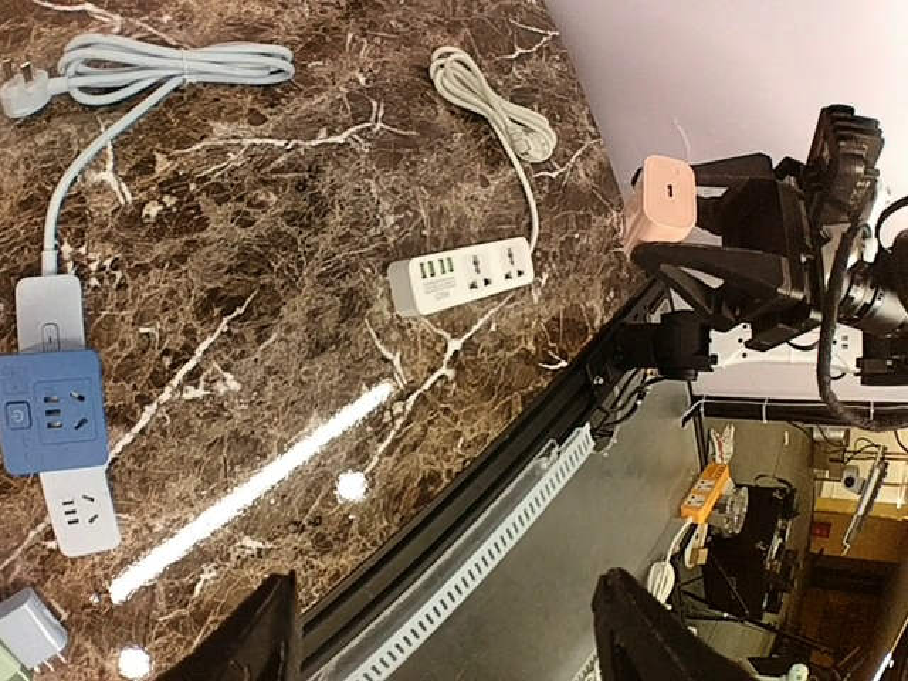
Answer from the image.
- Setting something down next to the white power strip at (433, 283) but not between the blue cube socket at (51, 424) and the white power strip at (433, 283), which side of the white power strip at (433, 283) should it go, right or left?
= right
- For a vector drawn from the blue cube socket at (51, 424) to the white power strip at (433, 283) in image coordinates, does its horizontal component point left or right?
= right
